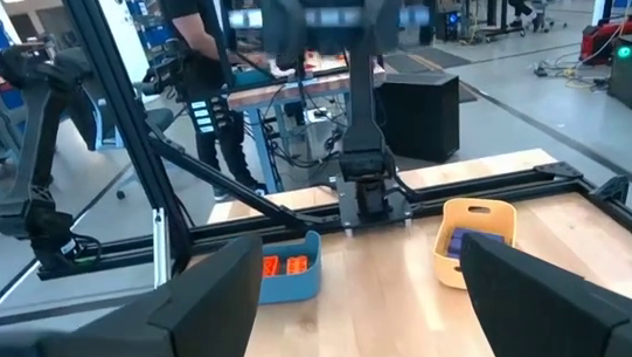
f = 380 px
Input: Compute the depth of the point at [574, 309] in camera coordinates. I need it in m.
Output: 0.06 metres
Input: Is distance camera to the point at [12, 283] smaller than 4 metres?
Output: yep
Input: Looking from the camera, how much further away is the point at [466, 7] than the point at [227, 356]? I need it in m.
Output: 5.42 metres
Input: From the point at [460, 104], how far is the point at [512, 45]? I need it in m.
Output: 2.40 metres
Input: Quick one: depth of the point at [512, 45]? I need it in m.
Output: 5.20 metres
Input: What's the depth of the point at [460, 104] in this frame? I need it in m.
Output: 3.59 metres
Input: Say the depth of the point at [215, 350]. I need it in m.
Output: 0.08 metres
